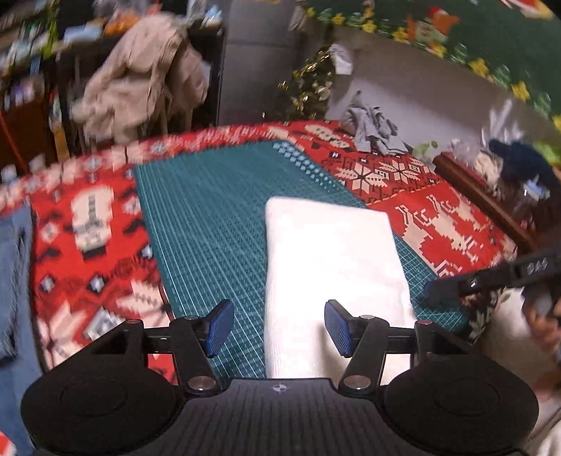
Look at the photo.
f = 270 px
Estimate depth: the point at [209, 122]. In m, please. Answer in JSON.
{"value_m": 1.62}
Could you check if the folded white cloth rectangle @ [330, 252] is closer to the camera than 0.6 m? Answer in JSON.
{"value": true}
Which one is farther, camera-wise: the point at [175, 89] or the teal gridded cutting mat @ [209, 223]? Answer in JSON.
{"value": "point at [175, 89]"}
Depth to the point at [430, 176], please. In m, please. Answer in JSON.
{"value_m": 0.52}
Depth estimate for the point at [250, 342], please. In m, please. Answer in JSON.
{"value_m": 0.21}
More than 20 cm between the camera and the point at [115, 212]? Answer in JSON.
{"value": true}
